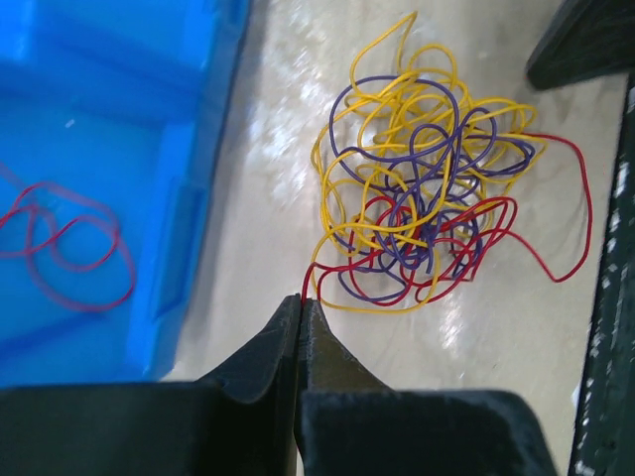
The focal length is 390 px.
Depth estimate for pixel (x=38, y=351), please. 19.4 cm.
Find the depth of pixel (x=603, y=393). 21.9 cm.
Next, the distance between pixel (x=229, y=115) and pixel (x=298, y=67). 5.0 cm.
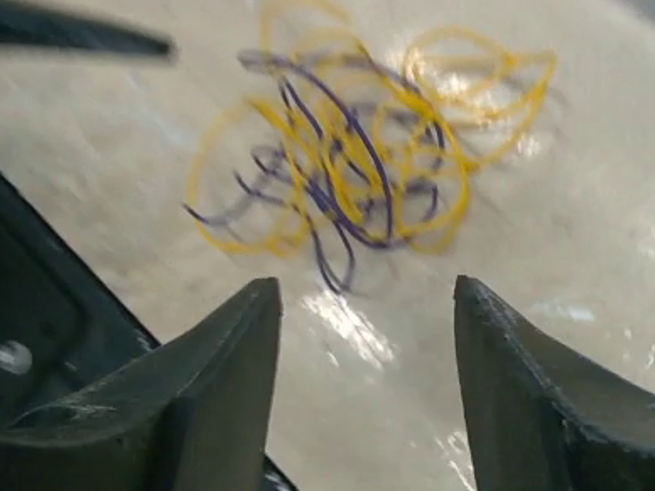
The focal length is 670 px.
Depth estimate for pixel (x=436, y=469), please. 24.9 cm.
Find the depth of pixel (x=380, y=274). 26.5 cm.
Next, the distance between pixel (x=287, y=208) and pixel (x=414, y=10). 9.9 cm.
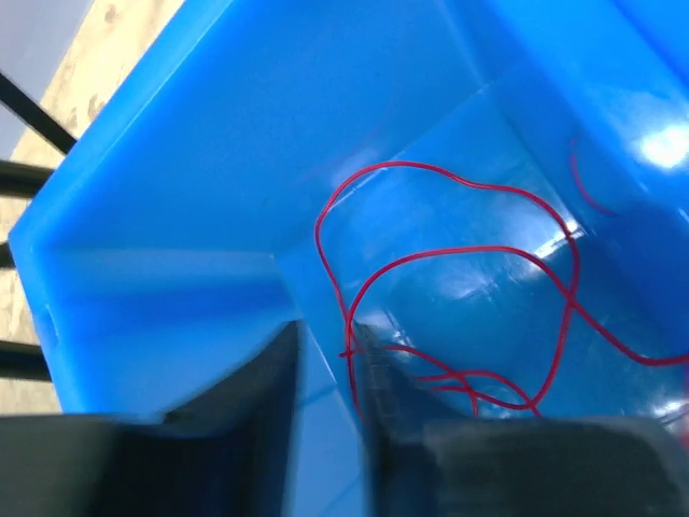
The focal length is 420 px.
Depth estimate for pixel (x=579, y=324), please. 15.1 cm.
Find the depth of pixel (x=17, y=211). 34.7 cm.
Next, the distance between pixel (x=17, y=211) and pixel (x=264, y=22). 36.4 cm.
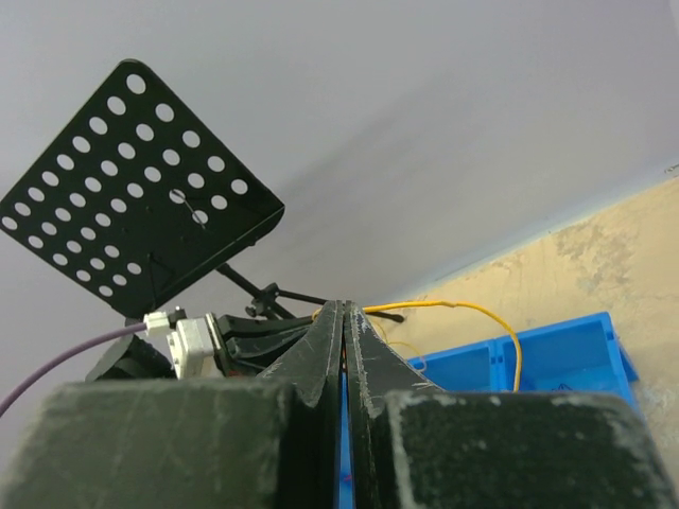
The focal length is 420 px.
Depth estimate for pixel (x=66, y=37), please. 68.8 cm.
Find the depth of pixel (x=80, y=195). 60.1 cm.
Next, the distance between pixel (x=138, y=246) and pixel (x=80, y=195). 10.7 cm.
